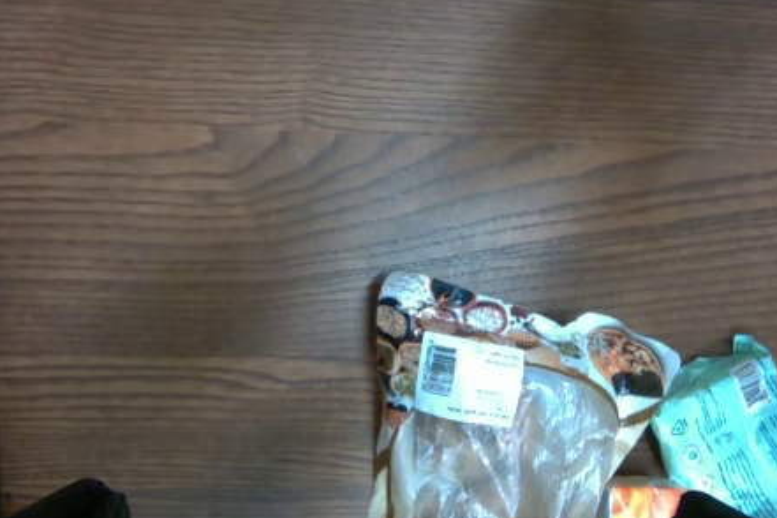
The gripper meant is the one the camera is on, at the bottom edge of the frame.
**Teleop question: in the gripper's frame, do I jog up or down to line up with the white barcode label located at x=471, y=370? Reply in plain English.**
For pointing at the white barcode label located at x=471, y=370, the required vertical shift in the gripper's frame is down.

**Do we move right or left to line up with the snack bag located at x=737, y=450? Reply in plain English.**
In the photo, the snack bag located at x=737, y=450 is found to the right of the gripper.

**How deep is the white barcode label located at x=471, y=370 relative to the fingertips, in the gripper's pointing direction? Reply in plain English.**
The approach-axis offset between the TCP and the white barcode label located at x=471, y=370 is 6.3 inches.

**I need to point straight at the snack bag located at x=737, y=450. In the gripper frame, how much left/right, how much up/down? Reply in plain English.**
To center the snack bag located at x=737, y=450 on the tool axis, the gripper moves 7.4 inches to the right and 5.2 inches down.

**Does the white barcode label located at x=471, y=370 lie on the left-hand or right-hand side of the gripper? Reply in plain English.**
The white barcode label located at x=471, y=370 lies to the gripper's right.

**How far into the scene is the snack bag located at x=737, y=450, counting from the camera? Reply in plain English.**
The distance between the lens and the snack bag located at x=737, y=450 is 12.3 inches.

